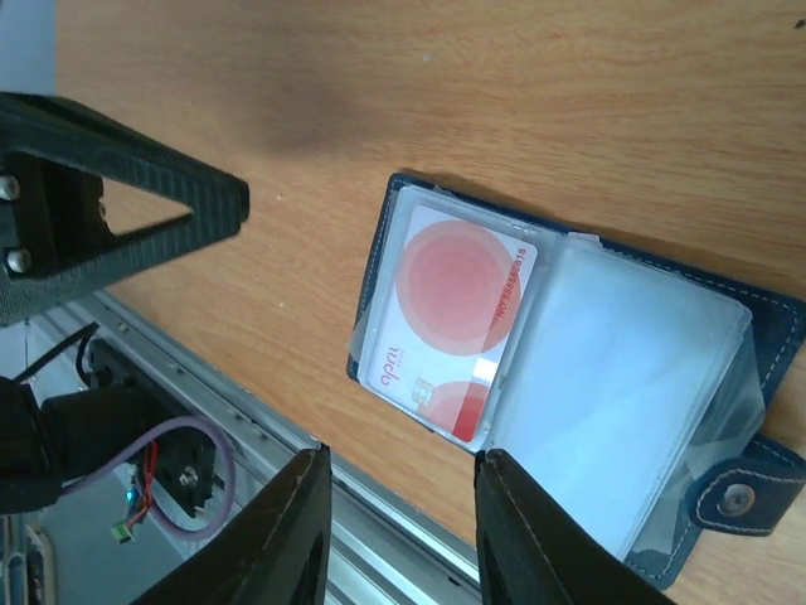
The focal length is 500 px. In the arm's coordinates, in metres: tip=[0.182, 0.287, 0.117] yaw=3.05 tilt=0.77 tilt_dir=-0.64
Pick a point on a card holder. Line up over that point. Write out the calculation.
Card holder: at (743, 497)
Where the gripper would land: (581, 380)
Offset right in the image ~ 0.049 m
Offset up in the image ~ -0.019 m
Image right, in the arm's axes = (cos(yaw), sin(yaw)) = (cos(3.05), sin(3.05)) = (-0.996, 0.091)
Image up, in the arm's axes = (-sin(yaw), cos(yaw)) = (-0.091, -0.996)
Move = offset right * image right + offset up * image up = 0.049 * (-0.996, 0.091) + (-0.019) * (-0.091, -0.996) = (-0.047, 0.023) m
Target = tip + move = (0.182, 0.287) + (-0.047, 0.023) = (0.135, 0.310) m
Distance to move = sqrt((-0.047)**2 + 0.023**2) = 0.052 m
Already lined up (within 0.02 m)? 0.052 >= 0.02, so no
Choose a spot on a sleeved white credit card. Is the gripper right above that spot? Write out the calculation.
Sleeved white credit card: at (462, 271)
Where the gripper would land: (581, 380)
Offset right in the image ~ -0.046 m
Offset up in the image ~ 0.036 m
Image right, in the arm's axes = (cos(yaw), sin(yaw)) = (cos(3.05), sin(3.05)) = (-0.996, 0.091)
Image up, in the arm's axes = (-sin(yaw), cos(yaw)) = (-0.091, -0.996)
Move = offset right * image right + offset up * image up = -0.046 * (-0.996, 0.091) + 0.036 * (-0.091, -0.996) = (0.043, -0.040) m
Target = tip + move = (0.182, 0.287) + (0.043, -0.040) = (0.225, 0.247) m
Distance to move = sqrt(0.043**2 + (-0.040)**2) = 0.059 m
Lined up (within 0.02 m)? 0.059 >= 0.02, so no
